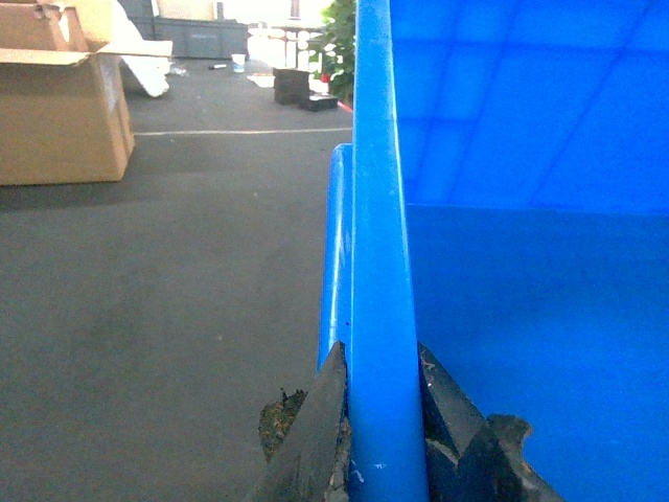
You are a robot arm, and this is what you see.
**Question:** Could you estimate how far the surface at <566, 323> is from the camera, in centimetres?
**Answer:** ~27.0 centimetres

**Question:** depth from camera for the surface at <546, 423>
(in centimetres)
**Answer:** ~23.2 centimetres

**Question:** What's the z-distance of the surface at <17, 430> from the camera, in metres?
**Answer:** ~0.395 metres

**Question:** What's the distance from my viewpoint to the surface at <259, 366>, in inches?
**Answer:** ~19.2 inches

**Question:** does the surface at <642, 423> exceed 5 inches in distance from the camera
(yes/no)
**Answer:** yes

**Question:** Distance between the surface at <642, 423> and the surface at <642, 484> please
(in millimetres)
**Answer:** ~35 millimetres

